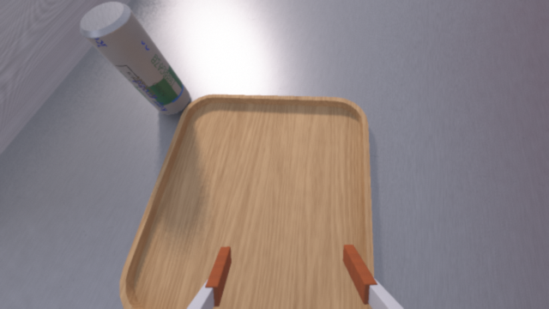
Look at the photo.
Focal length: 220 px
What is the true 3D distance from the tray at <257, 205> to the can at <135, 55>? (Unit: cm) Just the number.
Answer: 21.1
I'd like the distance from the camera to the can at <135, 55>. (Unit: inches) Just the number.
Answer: 9.3
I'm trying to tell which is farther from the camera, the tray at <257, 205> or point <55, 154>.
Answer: point <55, 154>
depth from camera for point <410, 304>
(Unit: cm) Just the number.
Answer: 19.5
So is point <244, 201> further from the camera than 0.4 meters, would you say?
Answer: No.
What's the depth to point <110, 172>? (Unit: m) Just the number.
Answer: 0.298
